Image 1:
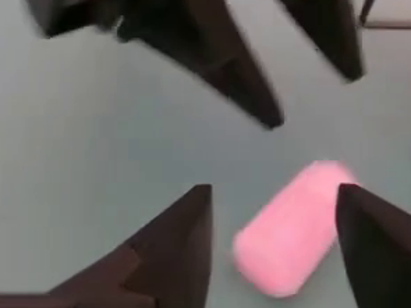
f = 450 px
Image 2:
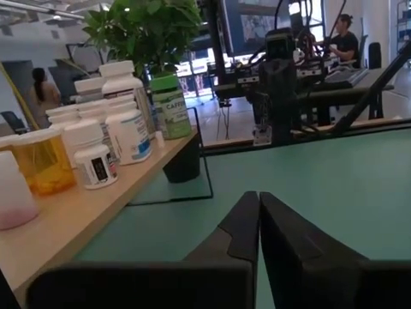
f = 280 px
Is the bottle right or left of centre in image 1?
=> right
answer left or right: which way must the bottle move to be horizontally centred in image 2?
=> right
